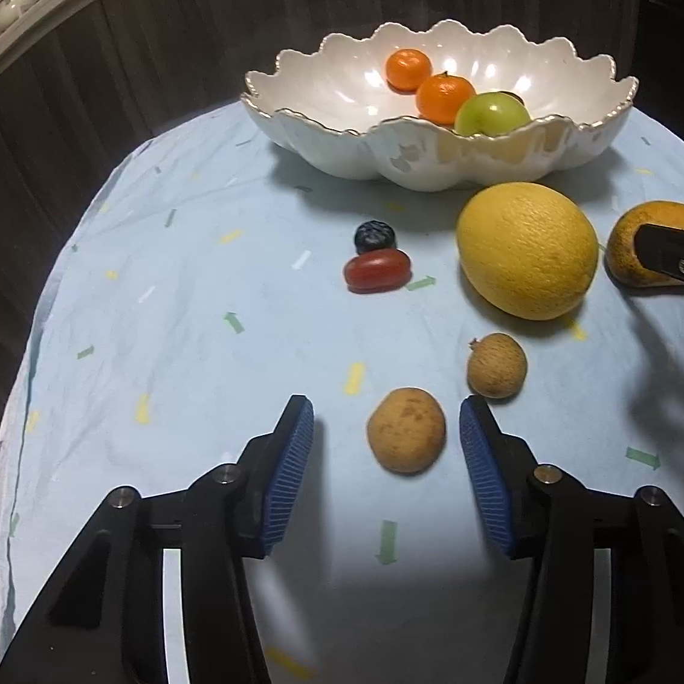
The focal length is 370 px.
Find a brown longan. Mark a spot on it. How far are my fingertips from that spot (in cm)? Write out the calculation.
Where the fingertips would meet: at (384, 407), depth: about 13.1 cm
Brown longan: at (405, 429), depth: about 10.5 cm
Ahead = object depth - fingertip depth = 10.5 - 13.1 = -2.6 cm
Right of the fingertips: about 0.6 cm
Down from the fingertips: about 0.0 cm
Total distance = sqrt(ahead^2 + right^2 + down^2) = sqrt((-2.6)^2 + 0.6^2 + 0.0^2) = 2.7 cm
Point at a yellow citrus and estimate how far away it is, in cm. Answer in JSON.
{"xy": [528, 251], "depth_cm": 11.9}
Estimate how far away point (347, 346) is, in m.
0.15
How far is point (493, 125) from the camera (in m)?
0.18
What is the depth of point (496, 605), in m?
0.08
